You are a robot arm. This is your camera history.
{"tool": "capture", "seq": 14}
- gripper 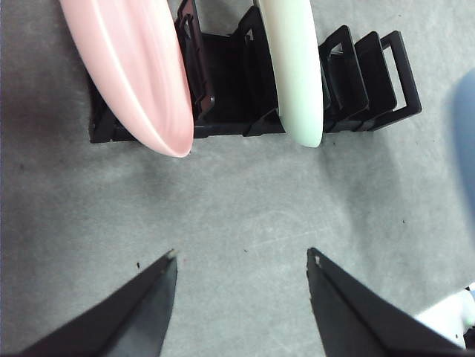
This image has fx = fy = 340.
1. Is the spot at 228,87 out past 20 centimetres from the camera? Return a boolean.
true
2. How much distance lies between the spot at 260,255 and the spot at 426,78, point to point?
approximately 49.6 centimetres
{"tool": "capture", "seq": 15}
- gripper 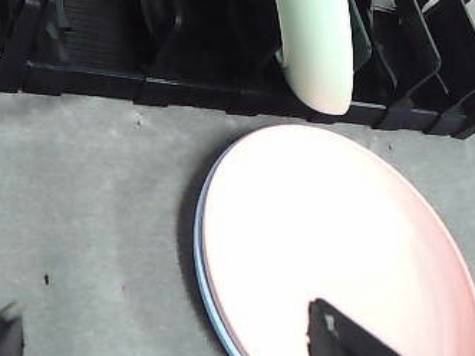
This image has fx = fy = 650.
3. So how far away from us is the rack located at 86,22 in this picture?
approximately 41.0 centimetres
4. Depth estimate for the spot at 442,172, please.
approximately 54.2 centimetres
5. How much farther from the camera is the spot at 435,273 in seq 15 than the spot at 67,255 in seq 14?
19.1 centimetres
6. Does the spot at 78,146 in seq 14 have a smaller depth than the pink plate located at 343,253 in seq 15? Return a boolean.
true
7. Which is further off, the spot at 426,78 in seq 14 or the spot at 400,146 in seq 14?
the spot at 426,78 in seq 14
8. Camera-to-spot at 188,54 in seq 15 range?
approximately 43.5 centimetres
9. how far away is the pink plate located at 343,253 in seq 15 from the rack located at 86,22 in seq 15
approximately 22.8 centimetres
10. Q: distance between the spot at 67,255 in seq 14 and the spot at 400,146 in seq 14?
approximately 48.6 centimetres
